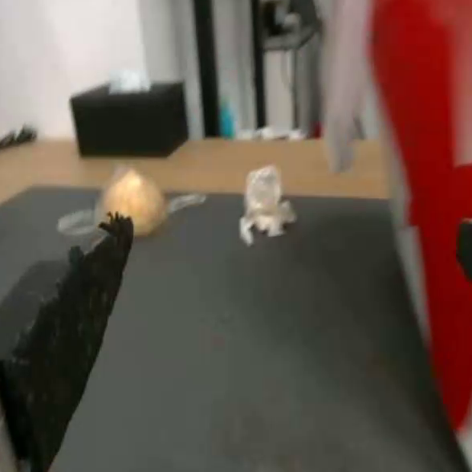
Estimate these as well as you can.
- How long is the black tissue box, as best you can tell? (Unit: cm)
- 21.9 cm.
